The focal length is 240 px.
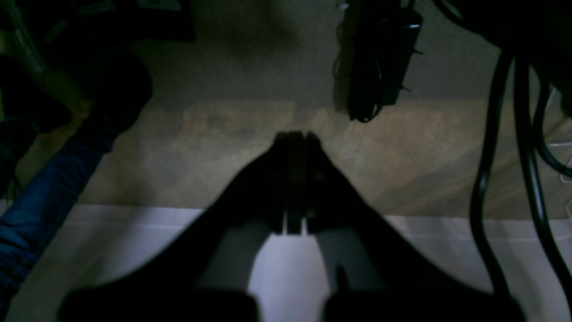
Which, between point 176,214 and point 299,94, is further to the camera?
point 176,214

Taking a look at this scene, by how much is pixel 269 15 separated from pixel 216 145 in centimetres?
45.6

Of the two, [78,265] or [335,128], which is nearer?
[335,128]

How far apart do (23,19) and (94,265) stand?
912mm

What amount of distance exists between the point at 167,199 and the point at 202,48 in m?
0.748

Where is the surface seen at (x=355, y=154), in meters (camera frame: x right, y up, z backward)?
(0.229, 0.034, -0.860)

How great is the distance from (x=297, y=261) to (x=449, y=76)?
32.54 inches

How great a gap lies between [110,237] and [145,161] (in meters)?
0.440

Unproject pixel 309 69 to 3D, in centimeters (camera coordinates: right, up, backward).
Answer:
(5.0, 24.8, -64.2)

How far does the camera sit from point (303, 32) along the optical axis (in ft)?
1.885

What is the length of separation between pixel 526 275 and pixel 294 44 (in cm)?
130.3

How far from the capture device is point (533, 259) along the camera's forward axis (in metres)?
1.026

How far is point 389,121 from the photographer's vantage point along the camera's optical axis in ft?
2.484

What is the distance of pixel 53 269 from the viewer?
988 mm

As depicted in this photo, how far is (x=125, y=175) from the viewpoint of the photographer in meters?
0.999

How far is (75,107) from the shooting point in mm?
761

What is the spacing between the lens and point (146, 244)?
1061mm

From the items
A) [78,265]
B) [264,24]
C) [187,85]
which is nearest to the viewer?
[264,24]

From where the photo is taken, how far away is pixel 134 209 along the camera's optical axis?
1.154 m

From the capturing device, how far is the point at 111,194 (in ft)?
3.631

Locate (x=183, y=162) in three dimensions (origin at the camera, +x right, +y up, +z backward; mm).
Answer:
(-406, 6, -919)

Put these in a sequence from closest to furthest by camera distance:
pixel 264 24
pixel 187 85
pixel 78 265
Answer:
pixel 264 24 < pixel 187 85 < pixel 78 265
